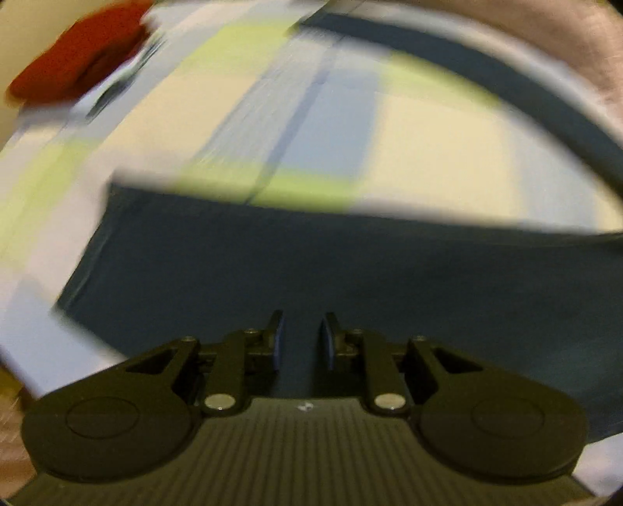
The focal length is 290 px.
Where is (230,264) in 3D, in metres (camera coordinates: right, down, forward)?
(-0.054, 0.006, 0.198)

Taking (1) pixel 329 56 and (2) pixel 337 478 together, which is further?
(1) pixel 329 56

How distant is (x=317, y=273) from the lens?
0.634 ft

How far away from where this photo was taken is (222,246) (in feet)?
0.670

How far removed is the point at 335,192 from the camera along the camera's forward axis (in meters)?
0.228

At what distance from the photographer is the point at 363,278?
191mm

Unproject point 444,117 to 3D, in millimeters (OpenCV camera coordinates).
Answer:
(152, -154, 277)

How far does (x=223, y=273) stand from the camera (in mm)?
195

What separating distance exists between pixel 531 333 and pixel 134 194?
0.346 meters

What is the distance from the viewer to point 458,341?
6.49 inches

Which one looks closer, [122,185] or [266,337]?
[266,337]

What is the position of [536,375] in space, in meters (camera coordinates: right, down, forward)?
(0.159, 0.083, 0.146)

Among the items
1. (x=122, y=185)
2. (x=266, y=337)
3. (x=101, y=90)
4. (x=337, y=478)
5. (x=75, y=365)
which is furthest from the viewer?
(x=101, y=90)

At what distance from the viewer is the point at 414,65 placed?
1.063 feet

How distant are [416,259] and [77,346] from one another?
270mm

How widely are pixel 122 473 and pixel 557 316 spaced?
0.263 meters

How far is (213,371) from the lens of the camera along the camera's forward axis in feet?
0.248

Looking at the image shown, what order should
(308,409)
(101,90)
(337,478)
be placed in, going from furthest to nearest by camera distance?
(101,90), (308,409), (337,478)

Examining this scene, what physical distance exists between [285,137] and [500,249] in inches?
8.30

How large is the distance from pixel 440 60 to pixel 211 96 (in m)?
0.321

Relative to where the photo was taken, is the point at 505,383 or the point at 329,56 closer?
the point at 505,383

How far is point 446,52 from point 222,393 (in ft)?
1.636

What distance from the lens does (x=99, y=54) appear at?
25.1cm
